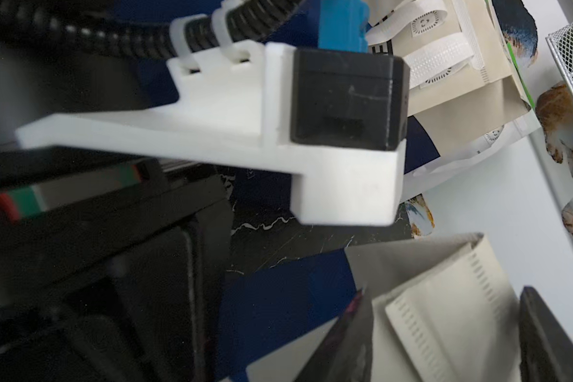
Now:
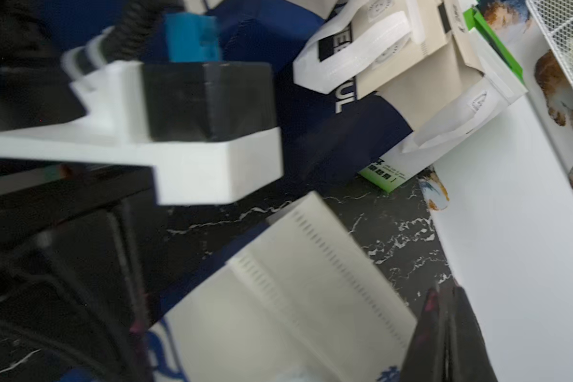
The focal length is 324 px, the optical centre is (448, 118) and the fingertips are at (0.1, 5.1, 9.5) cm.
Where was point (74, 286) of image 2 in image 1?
[139, 329]
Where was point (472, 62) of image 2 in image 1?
[523, 94]
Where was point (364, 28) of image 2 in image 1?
[413, 43]
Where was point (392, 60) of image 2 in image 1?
[444, 81]
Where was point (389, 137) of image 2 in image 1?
[412, 160]
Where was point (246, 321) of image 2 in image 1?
out of view
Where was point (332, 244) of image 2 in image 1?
[498, 291]
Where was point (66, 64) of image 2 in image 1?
[176, 35]
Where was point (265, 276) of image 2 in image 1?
[423, 331]
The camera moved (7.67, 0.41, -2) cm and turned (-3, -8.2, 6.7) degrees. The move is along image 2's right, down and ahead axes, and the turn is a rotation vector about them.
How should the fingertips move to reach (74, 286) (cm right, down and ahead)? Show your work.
Match in image 1: (139, 329)
Lens distortion: small
With the camera's turn undone = (139, 329) rotated by (3, 8.2, -6.7) degrees = (246, 312)
Parallax in x = 246 - 74 = 172 px
Pixels from centre = 246 - 448 = -202 px
Depth = (focal length × move right - pixels from centre × move ahead) / parallax = (324 × 7.67 - (-202) × (-2)) / 172 = (2485.08 - 404) / 172 = 2081.08 / 172 = 12.1 cm
Right of the camera ≈ -14.0 cm
Down from the camera ≈ 5.9 cm
From the fingertips = (right, down, depth) - fingertips = (-14.0, 5.9, 12.1) - (0.1, 5.1, 9.5) = (-14.1, 0.8, 2.6) cm
Would closing now pinch that exact spot? no
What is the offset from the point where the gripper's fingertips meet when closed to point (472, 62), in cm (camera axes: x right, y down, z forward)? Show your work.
Match in image 1: (523, 94)
Lens distortion: small
With the camera's turn undone = (523, 94) rotated by (3, 8.2, -6.7) degrees = (570, 64)
Parallax in x = 570 - 472 = 98 px
Pixels from centre = 570 - 448 = 122 px
Depth = (focal length × move right - pixels from centre × move ahead) / parallax = (324 × 7.67 - 122 × (-2)) / 98 = (2485.08 - (-244)) / 98 = 2729.08 / 98 = 27.8 cm
Right of the camera ≈ 2.1 cm
Down from the camera ≈ -4.5 cm
From the fingertips = (right, down, depth) - fingertips = (2.1, -4.5, 27.8) - (0.1, 5.1, 9.5) = (2.0, -9.6, 18.3) cm
Would closing now pinch that exact spot? no
